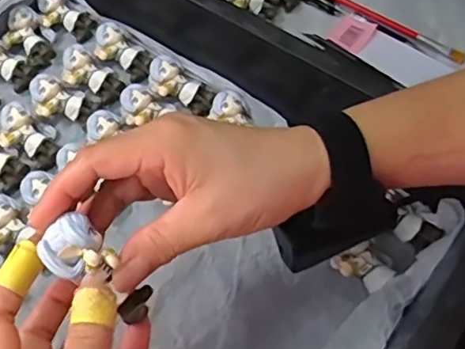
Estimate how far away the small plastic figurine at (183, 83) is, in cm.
47.9
